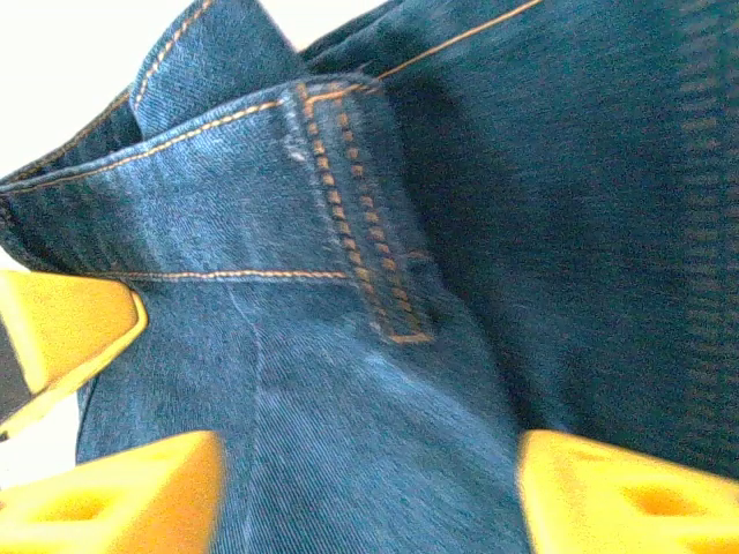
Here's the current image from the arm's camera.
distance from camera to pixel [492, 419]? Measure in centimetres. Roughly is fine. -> 10
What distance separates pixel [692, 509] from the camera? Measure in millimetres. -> 67
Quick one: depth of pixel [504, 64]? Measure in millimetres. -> 97
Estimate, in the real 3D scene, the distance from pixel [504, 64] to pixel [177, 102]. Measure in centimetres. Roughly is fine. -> 8
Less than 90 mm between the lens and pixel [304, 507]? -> no
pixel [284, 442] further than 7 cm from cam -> yes
